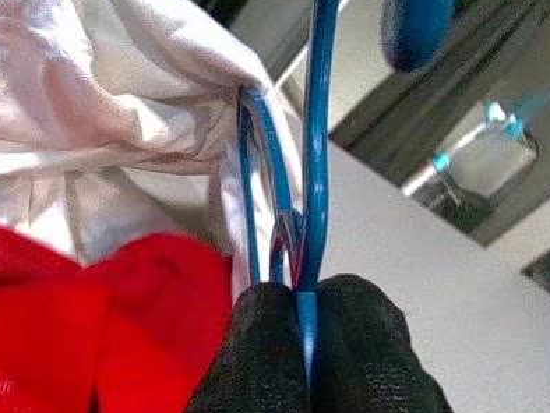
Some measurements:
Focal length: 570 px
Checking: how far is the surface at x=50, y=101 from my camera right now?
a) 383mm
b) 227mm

b

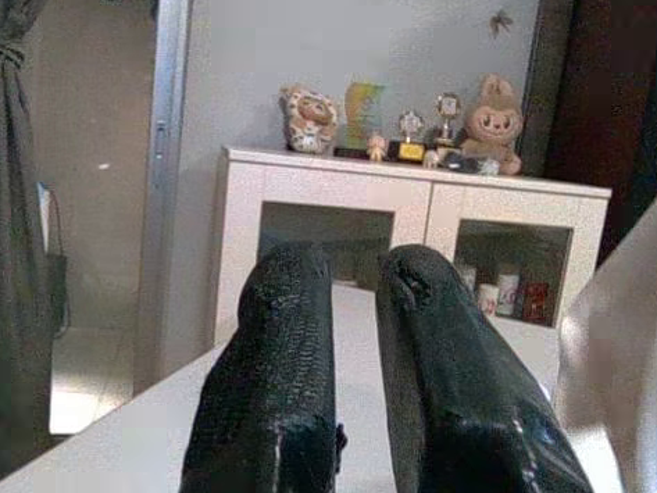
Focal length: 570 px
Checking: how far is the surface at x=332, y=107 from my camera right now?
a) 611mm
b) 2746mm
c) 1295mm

c

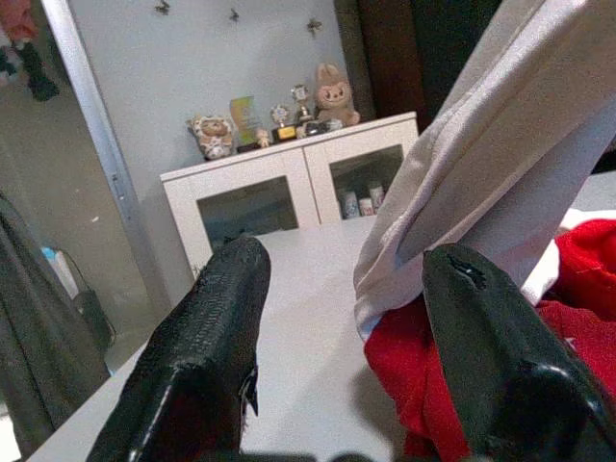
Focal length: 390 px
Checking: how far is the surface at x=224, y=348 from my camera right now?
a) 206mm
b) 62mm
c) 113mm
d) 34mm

b

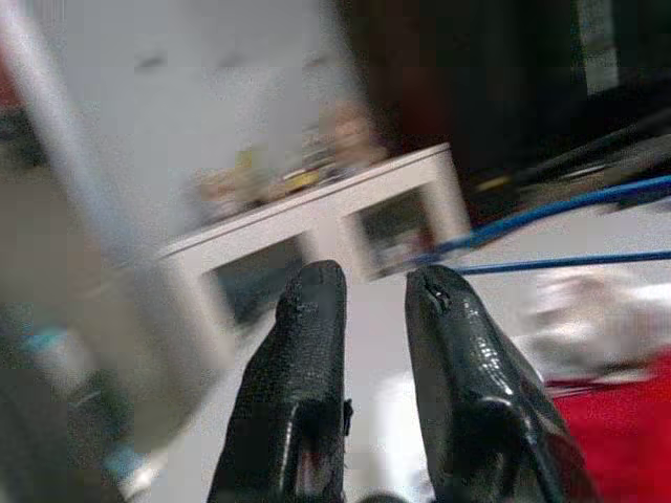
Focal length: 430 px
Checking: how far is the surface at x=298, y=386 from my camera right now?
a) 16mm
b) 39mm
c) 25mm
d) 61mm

d

